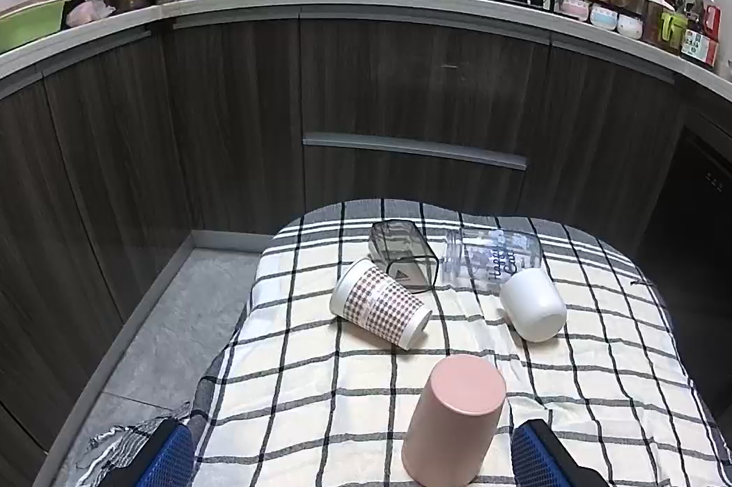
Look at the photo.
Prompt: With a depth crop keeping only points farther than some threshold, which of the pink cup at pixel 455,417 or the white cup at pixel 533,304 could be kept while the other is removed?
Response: the white cup

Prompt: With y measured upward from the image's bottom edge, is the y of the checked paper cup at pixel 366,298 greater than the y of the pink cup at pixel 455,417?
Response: yes

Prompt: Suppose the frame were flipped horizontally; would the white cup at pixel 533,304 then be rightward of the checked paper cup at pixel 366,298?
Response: no

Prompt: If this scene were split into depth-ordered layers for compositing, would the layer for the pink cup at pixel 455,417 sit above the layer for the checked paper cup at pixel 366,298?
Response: yes

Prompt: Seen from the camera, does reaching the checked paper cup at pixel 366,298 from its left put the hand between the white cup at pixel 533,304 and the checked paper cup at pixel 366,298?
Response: no

